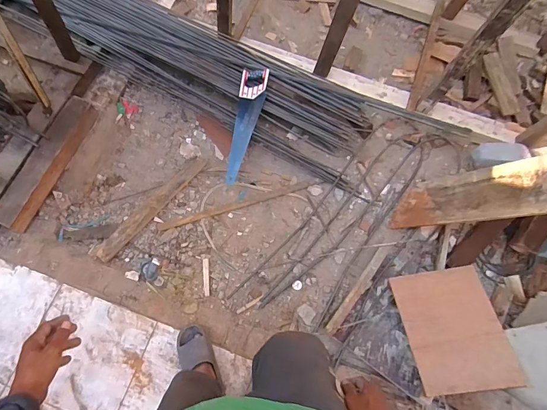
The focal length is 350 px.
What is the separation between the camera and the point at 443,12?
194.2 cm

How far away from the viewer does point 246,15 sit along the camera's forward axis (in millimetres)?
1769

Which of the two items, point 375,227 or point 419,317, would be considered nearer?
point 419,317

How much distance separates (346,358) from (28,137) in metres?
1.583

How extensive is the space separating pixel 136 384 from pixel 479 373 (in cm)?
117.5

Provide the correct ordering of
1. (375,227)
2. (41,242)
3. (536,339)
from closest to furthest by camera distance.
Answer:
(536,339) < (41,242) < (375,227)

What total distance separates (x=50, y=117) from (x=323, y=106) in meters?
1.207

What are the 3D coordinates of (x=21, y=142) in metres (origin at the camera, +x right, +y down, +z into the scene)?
(-1.087, -0.269, 1.424)

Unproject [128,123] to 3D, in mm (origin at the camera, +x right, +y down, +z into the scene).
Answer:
(-693, -390, 1630)

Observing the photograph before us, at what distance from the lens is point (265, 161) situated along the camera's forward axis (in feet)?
5.455

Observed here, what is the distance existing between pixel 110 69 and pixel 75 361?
4.276 feet

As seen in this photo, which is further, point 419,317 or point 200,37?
point 200,37

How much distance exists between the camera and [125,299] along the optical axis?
134.2 centimetres

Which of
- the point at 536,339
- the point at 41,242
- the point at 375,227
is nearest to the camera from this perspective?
the point at 536,339

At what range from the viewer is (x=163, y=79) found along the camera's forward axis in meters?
1.705

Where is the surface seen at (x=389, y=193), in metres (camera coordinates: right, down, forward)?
(0.523, -0.053, 1.681)

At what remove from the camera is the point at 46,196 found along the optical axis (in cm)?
140.9

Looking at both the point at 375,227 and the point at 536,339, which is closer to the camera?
the point at 536,339

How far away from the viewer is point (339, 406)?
58.2 centimetres

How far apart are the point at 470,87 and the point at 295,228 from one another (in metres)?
1.198

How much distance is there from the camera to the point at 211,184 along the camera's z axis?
5.262ft

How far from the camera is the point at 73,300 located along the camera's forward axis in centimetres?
130.6

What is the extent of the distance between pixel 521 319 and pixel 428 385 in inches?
23.71
